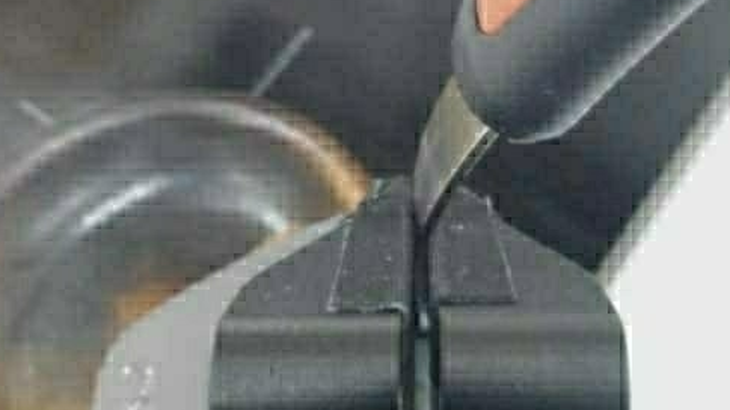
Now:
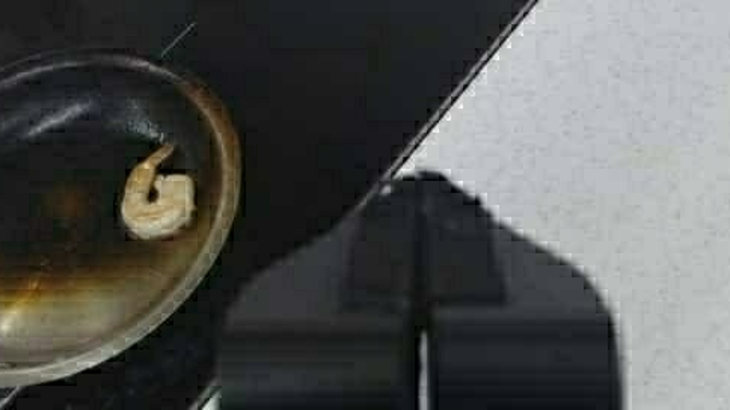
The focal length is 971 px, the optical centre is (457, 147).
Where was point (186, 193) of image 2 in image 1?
hidden
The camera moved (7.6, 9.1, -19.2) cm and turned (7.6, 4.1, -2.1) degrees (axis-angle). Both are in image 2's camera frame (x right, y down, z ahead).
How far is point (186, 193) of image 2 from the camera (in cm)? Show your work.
Match in image 1: hidden, so can't triangulate
Estimated depth ≈ 52.6 cm
